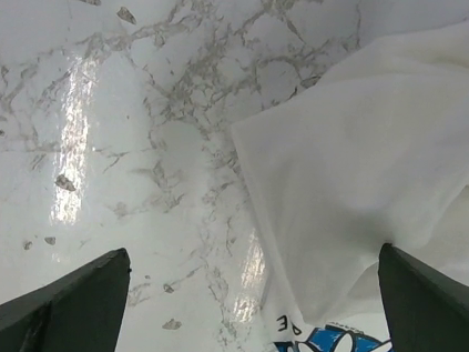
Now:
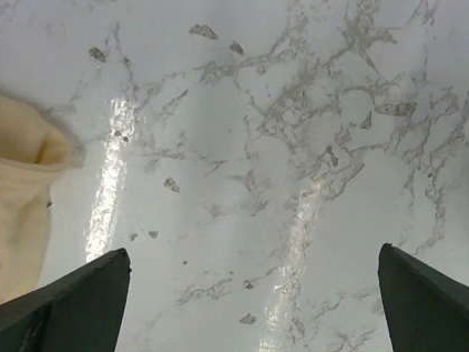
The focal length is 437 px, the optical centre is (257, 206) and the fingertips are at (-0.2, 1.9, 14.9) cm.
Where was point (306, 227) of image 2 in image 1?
[229, 222]
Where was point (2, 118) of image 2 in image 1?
out of view
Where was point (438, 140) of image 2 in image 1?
[378, 116]
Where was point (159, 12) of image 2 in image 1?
out of view
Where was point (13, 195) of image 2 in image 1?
out of view
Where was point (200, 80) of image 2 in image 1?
[84, 57]
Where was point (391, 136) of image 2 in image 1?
[323, 114]
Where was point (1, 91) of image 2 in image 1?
out of view
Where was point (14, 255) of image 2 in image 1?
out of view
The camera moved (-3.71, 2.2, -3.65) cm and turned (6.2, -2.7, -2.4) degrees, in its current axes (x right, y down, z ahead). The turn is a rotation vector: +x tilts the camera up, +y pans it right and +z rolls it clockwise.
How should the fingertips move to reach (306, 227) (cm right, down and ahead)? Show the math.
Same point in image 1: (229, 222)
Lens distortion: small
With the camera's turn undone = (229, 222) rotated by (-6.2, 2.7, 2.4) degrees = (248, 269)
Disparity in x = 248 - 306 = -58 px
Pixels from centre = 248 - 257 = -9 px
Depth = (focal length * move right - pixels from centre * move ahead) / disparity = (437 * (-3.71) - (-9) * (-3.65)) / (-58) = (-1621.27 - 32.85) / (-58) = -1654.12 / (-58) = 28.5 cm
Right of the camera = (x - centre x) * depth / focal length = (306 - 257) * 28.5 / 437 = 3.2 cm
Down from the camera = (y - centre y) * depth / focal length = (227 - 206) * 28.5 / 437 = 1.4 cm
Offset = (right, down, depth) - fingertips = (3.2, 1.4, 28.5) - (-0.2, 1.9, 14.9) = (3.4, -0.5, 13.6) cm
Between the fingers? no
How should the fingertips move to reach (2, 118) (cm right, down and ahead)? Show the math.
Same point in image 1: out of view, so can't triangulate
Depth by eye: about 23.1 cm
Right of the camera = (x - centre x) * depth / focal length = (2 - 257) * 23.1 / 437 = -13.5 cm
Down from the camera = (y - centre y) * depth / focal length = (118 - 206) * 23.1 / 437 = -4.7 cm
Offset = (right, down, depth) - fingertips = (-13.5, -4.7, 23.1) - (-0.2, 1.9, 14.9) = (-13.3, -6.6, 8.2) cm
Between the fingers? no
